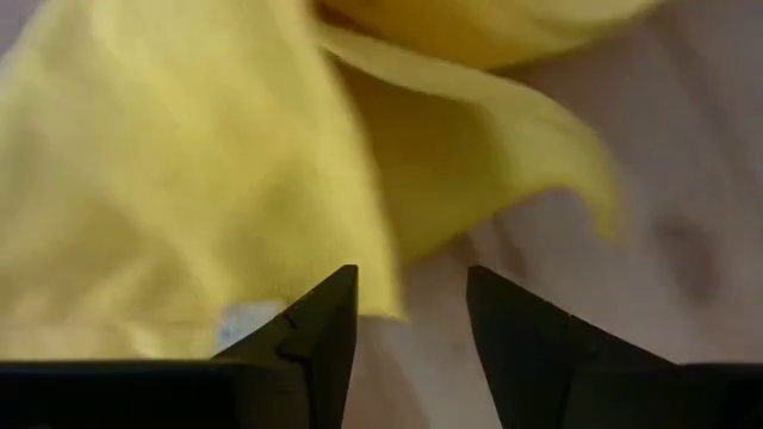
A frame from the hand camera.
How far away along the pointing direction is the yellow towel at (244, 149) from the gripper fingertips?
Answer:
around 4.6 cm
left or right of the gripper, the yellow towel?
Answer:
left
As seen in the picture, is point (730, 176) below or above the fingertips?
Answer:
above
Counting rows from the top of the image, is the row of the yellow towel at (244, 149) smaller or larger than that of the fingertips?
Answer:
smaller
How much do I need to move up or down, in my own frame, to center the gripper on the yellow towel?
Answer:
up: 3.1 cm
